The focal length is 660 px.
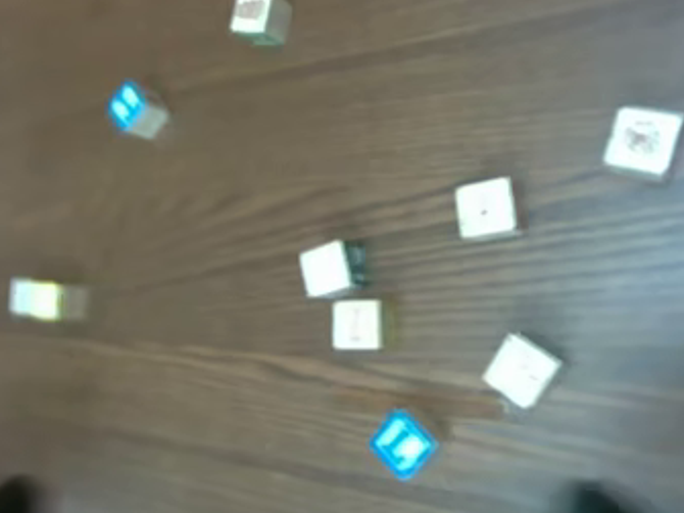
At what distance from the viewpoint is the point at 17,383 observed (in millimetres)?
615

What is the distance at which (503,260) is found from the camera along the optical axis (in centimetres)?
40.3

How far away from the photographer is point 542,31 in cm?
40.5

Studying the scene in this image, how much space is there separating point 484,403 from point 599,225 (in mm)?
123

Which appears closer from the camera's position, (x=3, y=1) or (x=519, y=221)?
(x=519, y=221)

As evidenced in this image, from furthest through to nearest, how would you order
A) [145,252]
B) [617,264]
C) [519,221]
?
[145,252] > [519,221] > [617,264]

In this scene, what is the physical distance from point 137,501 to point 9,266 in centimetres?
27.3

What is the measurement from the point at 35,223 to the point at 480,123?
435 mm

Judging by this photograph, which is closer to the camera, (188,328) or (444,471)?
(444,471)

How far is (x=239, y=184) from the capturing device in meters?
0.509

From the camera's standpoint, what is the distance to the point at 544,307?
38.8 centimetres

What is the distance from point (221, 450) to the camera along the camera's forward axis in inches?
19.38

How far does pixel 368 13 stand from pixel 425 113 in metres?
0.089

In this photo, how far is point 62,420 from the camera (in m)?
0.581

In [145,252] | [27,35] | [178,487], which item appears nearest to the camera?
[178,487]

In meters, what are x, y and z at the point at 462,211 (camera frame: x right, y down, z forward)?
(0.069, -0.026, 0.387)

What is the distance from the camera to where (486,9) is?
423 millimetres

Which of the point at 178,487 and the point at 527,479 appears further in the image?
the point at 178,487

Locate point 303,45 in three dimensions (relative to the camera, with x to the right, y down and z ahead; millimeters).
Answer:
(-29, -156, 492)

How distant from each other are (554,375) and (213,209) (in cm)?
28.6

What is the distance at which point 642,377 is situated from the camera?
1.180 ft

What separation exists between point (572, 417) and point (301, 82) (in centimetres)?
29.4

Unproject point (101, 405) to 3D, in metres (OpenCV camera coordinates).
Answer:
(-0.207, 0.128, 0.558)
